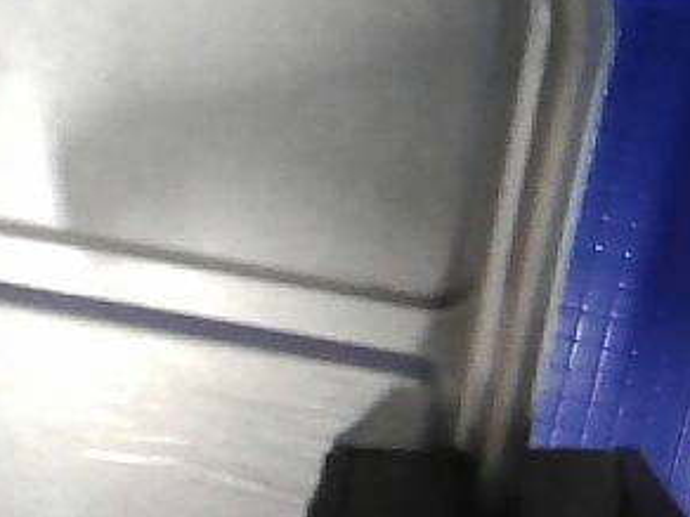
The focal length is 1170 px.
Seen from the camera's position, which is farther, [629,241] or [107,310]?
[629,241]

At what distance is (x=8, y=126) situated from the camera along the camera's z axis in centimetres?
11.9

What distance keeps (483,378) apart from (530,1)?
39mm

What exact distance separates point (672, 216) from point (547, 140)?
607 mm

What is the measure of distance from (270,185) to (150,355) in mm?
21

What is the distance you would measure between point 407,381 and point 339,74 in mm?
32

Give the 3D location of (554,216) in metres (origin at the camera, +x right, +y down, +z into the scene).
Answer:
(0.021, -0.004, 0.118)

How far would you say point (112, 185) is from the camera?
115 millimetres

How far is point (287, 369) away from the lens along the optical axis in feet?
0.392

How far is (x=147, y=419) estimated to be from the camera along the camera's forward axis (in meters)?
0.123

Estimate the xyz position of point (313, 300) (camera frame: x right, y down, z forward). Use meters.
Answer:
(-0.003, 0.004, 0.118)

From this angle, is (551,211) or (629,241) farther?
(629,241)

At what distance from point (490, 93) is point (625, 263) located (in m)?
0.617

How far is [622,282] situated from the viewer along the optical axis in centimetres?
71.2

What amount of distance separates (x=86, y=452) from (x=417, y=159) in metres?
0.047

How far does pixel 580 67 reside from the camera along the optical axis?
0.378 feet

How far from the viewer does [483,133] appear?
0.119 metres

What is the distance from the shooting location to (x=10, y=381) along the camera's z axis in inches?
4.84

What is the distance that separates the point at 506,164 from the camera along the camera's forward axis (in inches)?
4.66

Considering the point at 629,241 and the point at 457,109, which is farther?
the point at 629,241

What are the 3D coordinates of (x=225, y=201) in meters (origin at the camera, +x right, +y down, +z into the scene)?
(-0.012, -0.006, 0.117)
